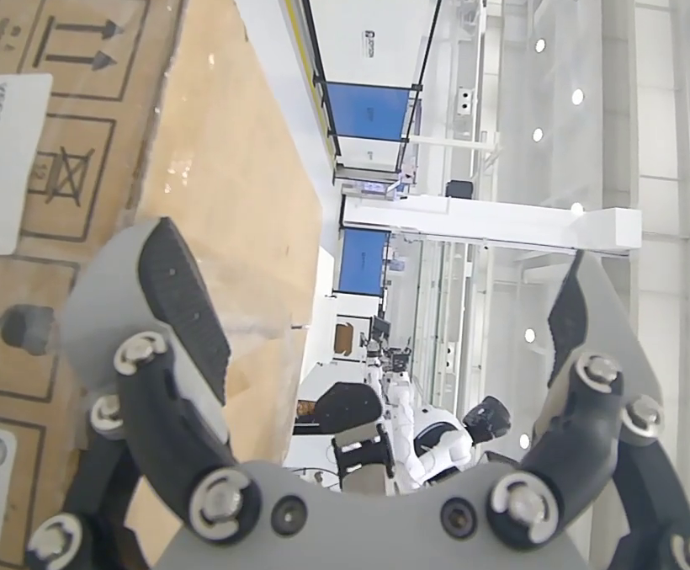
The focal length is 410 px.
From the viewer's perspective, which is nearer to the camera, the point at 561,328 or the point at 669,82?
the point at 561,328

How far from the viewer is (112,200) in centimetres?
10.3

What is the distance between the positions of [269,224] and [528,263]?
7.019 meters

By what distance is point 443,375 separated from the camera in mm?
7018

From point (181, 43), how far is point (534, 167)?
7.308 meters

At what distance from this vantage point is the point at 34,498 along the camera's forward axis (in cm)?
9.8

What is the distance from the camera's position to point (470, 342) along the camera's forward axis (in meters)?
6.854

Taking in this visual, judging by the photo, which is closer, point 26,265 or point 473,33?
point 26,265

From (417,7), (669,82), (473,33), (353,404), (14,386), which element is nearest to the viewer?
(14,386)

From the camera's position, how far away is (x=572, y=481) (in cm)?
6.6

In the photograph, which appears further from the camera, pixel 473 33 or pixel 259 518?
pixel 473 33

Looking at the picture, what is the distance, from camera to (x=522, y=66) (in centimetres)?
624.2

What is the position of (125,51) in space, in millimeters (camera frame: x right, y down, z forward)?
(-60, -63, 104)

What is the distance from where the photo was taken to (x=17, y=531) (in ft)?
0.320

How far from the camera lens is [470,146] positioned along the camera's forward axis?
21.035 feet

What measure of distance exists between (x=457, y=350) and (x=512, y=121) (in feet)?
13.227

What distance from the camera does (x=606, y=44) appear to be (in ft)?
15.952

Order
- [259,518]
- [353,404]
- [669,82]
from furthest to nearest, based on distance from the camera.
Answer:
[669,82] > [353,404] > [259,518]

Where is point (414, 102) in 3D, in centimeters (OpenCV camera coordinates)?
(75.3, -197.8, 412.0)

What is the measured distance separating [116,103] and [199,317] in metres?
0.061

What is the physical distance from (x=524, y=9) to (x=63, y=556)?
8298 mm

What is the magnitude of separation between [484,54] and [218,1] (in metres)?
7.582

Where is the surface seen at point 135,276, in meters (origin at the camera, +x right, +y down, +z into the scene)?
(-0.045, -0.002, 0.089)
